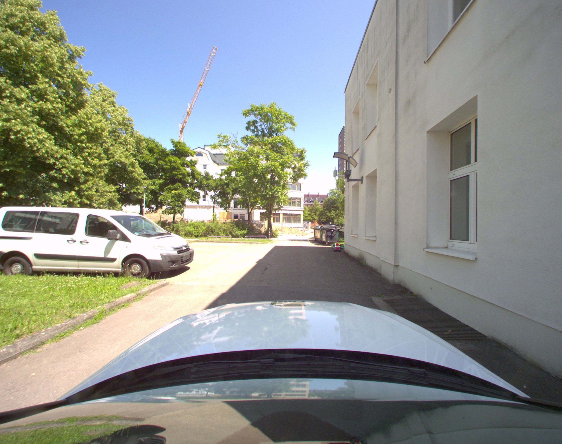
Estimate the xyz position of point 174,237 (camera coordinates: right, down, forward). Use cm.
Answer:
(-355, 53, 678)

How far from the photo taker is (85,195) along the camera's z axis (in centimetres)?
1190

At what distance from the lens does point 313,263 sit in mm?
8035

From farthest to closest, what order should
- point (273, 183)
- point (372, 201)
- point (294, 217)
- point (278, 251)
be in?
point (294, 217) → point (273, 183) → point (278, 251) → point (372, 201)

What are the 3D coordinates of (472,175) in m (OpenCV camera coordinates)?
(2.66, -0.64, 2.98)

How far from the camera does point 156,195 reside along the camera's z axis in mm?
22090

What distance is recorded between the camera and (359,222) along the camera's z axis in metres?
8.48

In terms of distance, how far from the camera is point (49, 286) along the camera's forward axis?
14.4 ft

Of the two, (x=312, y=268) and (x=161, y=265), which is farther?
(x=312, y=268)

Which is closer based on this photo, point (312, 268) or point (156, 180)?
point (312, 268)

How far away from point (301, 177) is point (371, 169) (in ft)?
61.1

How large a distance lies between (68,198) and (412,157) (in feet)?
50.9

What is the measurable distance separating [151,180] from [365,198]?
22836mm

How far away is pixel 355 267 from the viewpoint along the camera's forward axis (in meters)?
7.16

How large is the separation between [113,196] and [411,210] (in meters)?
17.6

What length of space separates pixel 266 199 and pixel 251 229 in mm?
3728

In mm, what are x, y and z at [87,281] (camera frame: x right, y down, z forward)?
(-4336, 1326, 4624)

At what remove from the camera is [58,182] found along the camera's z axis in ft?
36.9

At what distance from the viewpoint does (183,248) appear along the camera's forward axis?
6.38 m

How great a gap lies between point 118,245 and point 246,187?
739 inches

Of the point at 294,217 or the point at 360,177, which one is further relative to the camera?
the point at 294,217

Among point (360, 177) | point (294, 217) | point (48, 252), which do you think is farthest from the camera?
point (294, 217)

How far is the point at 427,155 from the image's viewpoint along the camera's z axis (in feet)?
13.7
